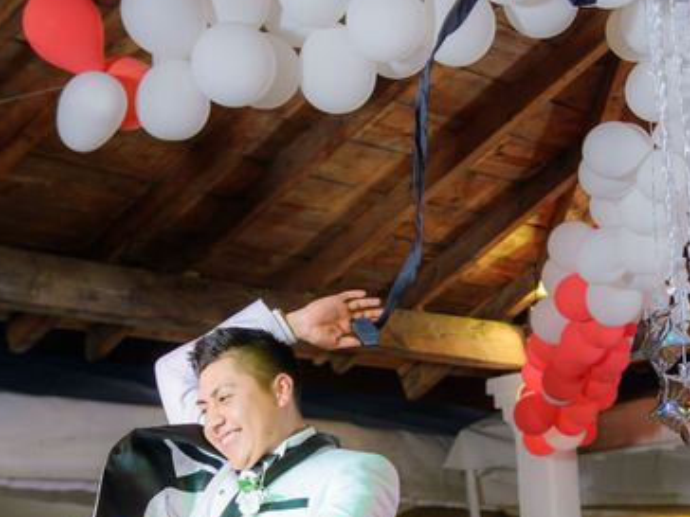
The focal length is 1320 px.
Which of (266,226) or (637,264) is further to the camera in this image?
(266,226)

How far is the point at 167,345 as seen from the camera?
556cm

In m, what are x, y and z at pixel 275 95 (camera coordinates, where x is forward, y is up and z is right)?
(2.91, 0.35, -0.15)

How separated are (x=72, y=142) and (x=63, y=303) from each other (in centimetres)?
131

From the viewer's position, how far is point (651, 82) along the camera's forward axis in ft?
10.1

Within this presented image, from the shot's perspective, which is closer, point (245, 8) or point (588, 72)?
point (245, 8)

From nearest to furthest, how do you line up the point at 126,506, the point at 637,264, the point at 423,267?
the point at 126,506, the point at 637,264, the point at 423,267

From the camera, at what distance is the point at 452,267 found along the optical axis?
4975mm

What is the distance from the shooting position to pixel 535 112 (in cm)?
445

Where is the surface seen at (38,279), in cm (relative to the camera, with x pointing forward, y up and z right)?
(411, -7, -94)

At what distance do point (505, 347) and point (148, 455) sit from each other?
3295 millimetres

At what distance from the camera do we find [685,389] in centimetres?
319

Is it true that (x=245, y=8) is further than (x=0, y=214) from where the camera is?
No

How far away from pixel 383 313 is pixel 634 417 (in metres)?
3.31

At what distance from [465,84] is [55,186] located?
134 centimetres

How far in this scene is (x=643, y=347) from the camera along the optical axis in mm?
3330

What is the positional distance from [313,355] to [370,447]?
2.19ft

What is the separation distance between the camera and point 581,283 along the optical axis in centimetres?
405

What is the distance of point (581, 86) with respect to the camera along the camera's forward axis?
15.1 ft

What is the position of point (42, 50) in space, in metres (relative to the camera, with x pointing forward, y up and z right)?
(2.85, 0.44, -0.63)

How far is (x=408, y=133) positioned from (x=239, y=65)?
1760 millimetres

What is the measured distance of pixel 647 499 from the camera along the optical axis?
614 cm

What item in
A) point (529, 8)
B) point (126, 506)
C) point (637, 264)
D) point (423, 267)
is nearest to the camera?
point (126, 506)
